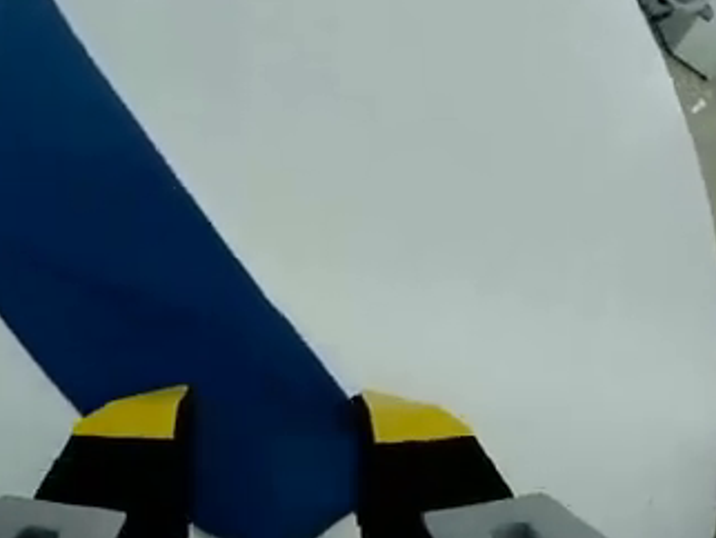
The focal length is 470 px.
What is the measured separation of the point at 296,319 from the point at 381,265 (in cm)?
5.1

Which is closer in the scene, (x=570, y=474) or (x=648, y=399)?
(x=570, y=474)

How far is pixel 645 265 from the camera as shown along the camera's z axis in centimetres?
28.3

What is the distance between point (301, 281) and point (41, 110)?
0.18 metres

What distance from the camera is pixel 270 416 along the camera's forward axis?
19.1 centimetres

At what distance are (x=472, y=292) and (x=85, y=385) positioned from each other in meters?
0.19

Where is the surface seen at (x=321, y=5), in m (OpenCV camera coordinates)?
(-0.022, -0.197, 0.315)

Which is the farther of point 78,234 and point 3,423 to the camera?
point 78,234

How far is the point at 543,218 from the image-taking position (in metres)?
0.28

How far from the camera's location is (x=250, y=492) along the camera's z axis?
17.7 cm

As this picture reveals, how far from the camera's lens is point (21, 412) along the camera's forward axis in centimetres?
16.5

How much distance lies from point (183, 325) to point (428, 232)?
134 millimetres

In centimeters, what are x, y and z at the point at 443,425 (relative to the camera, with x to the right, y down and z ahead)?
(1.9, 3.3, 9.6)

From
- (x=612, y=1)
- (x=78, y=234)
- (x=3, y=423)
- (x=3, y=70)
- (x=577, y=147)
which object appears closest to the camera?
(x=3, y=423)

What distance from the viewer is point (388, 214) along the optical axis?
9.88 inches

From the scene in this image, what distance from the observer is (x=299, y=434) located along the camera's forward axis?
191 millimetres

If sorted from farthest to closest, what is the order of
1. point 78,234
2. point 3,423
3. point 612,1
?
point 612,1 > point 78,234 > point 3,423

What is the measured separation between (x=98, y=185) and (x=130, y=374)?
0.327 feet

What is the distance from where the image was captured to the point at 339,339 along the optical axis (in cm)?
21.7

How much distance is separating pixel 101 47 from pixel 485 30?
0.991 feet

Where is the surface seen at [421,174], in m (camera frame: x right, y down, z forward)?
(0.037, -0.053, 0.267)

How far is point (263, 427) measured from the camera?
189mm

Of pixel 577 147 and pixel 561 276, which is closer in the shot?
pixel 561 276
